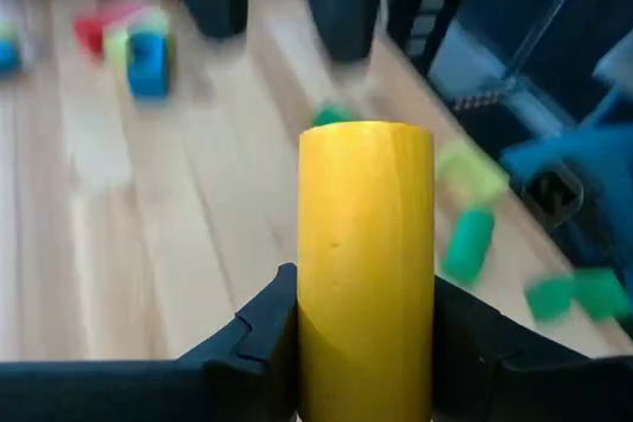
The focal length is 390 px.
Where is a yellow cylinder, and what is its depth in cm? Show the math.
Location: (365, 215)
Edge pixels: (298, 276), (433, 276)
Apparent size = 433 − 298 = 135 px
Physical size ≈ 2.9 cm
Depth = focal length × physical size ÷ apparent size = 390 × 2.9 ÷ 135 = 8.4 cm
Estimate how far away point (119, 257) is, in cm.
26.3
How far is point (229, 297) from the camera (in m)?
0.26
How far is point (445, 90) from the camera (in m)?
1.89
